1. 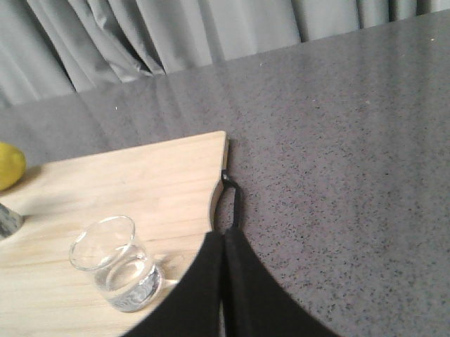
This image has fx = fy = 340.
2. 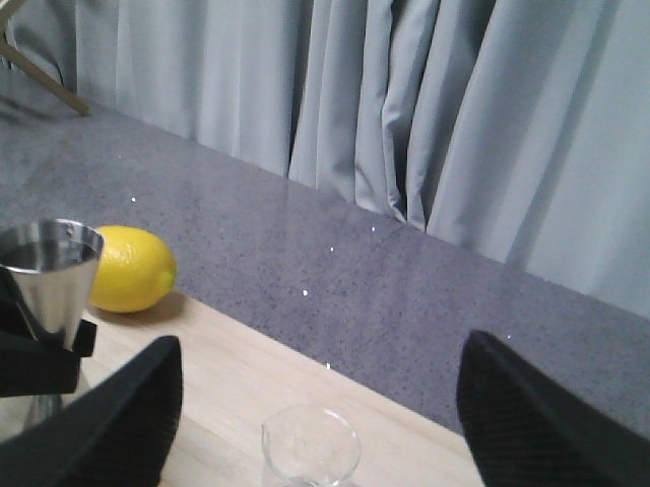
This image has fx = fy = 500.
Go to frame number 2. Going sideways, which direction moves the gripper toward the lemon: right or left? left
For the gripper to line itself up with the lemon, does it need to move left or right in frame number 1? left
